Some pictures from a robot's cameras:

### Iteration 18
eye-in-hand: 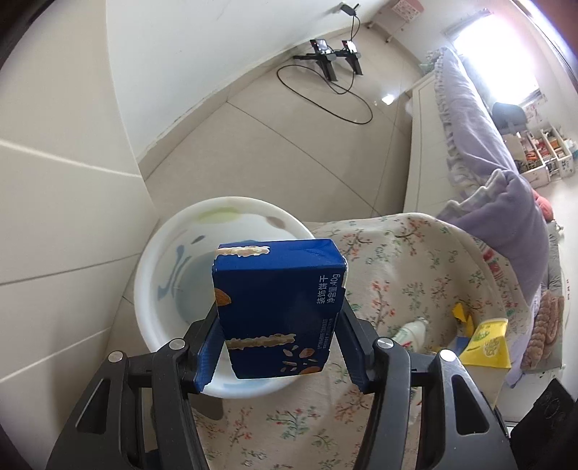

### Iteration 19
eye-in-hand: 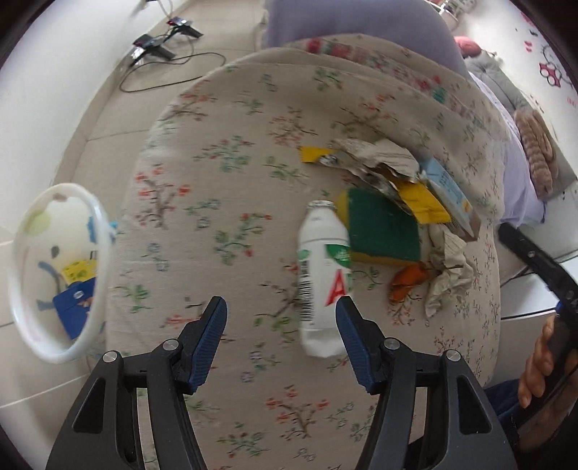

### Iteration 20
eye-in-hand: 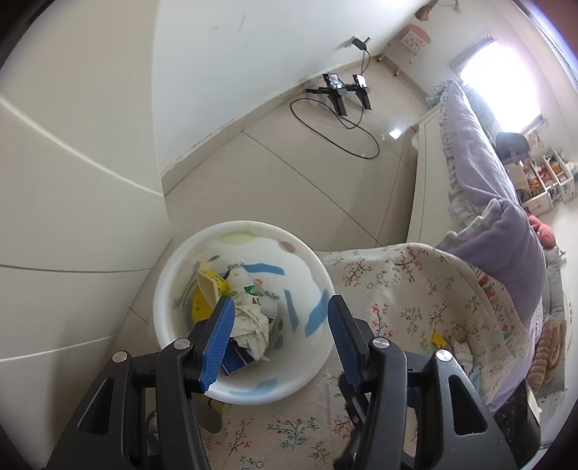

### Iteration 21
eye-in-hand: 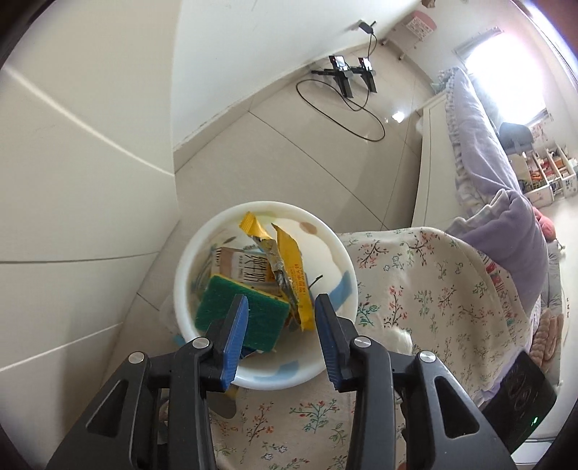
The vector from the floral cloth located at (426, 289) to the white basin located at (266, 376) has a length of 231 mm.
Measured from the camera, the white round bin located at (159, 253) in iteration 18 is 163 mm away.
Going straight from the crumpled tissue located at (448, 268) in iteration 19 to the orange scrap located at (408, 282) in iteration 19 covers 59 mm.
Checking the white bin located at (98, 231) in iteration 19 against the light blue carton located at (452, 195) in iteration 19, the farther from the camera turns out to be the light blue carton.
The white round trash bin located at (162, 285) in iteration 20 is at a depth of 168 mm.
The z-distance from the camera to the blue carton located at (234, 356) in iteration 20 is 204 mm.
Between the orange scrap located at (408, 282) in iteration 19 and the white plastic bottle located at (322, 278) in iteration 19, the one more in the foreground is the white plastic bottle.
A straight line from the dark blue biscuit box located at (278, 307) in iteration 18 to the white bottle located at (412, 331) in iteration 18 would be 184 mm long.
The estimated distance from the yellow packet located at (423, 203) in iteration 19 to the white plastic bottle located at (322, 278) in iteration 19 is 113 mm.
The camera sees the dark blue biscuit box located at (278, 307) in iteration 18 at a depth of 90 mm.
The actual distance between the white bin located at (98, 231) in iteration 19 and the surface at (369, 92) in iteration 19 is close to 263 mm.
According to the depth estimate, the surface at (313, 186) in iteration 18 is 562 mm from the camera.
